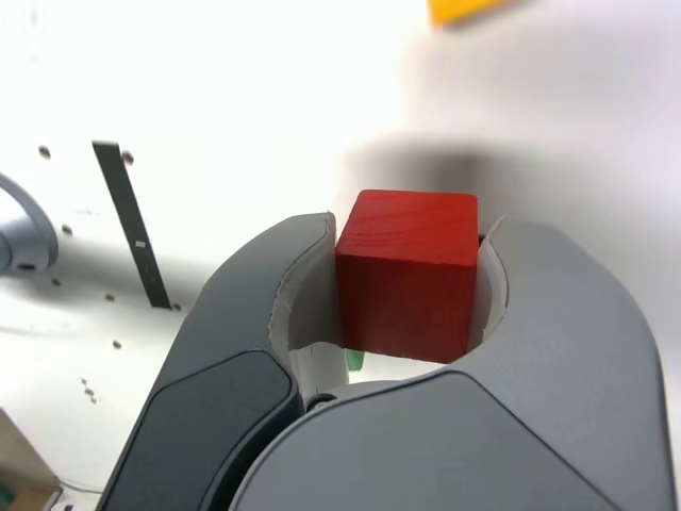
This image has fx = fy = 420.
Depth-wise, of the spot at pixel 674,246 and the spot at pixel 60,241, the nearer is the spot at pixel 674,246.
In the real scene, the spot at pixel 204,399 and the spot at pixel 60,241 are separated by 34 cm, point to point.
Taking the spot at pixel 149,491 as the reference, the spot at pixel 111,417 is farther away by 44 cm.
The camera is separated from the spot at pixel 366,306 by 12 cm.
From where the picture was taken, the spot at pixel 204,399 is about 7 cm away.
